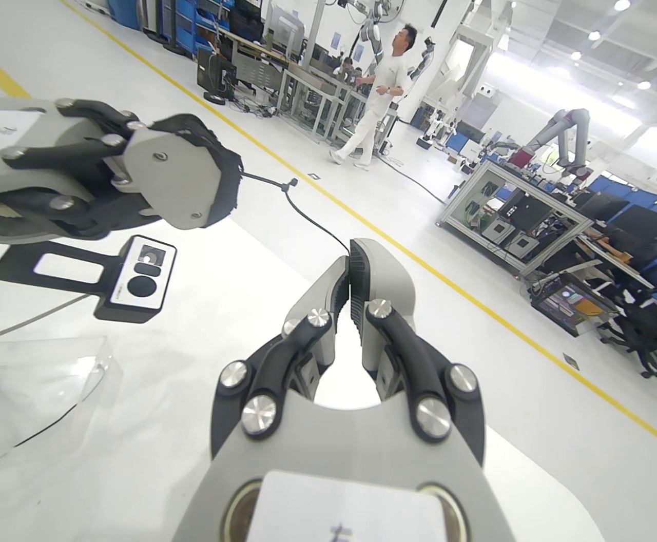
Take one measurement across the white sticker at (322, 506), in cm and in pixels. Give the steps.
True size ≈ 3.4 cm
Edges: (256, 506), (441, 506)
Size in pixels = 441 - 256 = 185 px
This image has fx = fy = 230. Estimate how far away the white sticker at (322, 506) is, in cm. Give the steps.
Distance = focal length × true size / size in pixels = 230 × 3.4 / 185 = 4.2 cm
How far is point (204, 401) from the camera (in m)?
0.274
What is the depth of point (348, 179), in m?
2.886
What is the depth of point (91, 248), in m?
0.350
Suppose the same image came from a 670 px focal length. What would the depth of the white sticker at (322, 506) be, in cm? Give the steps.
Distance = focal length × true size / size in pixels = 670 × 3.4 / 185 = 12.3 cm
